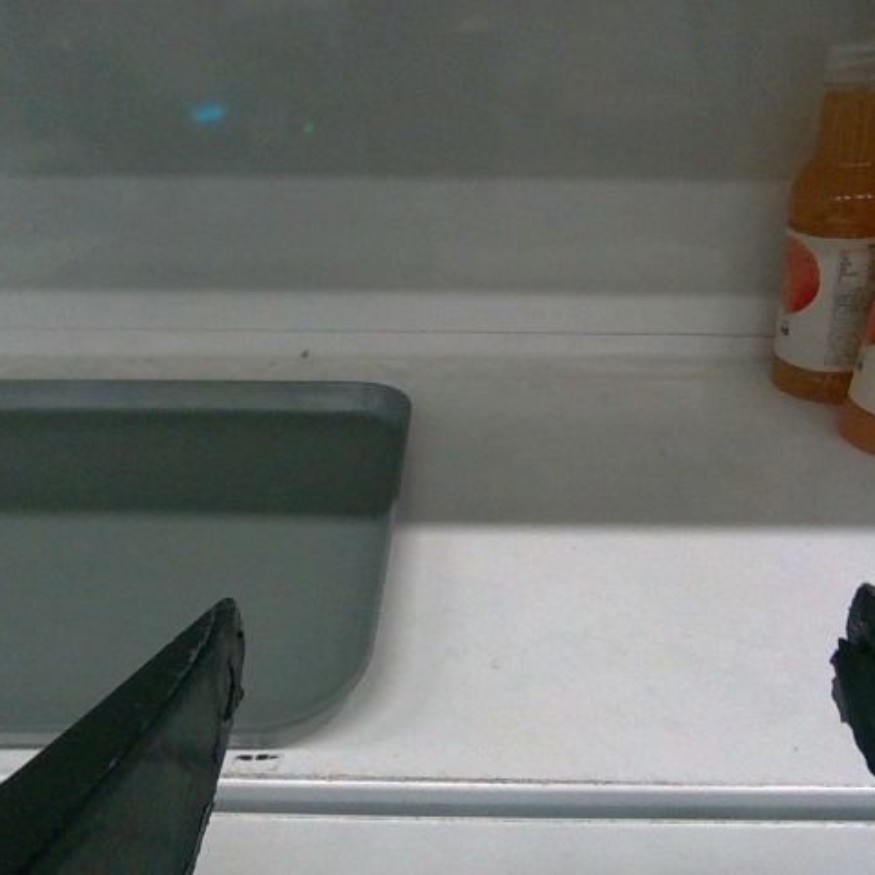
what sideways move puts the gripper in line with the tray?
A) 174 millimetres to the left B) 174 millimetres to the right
A
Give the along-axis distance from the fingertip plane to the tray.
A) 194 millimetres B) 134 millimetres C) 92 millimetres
B
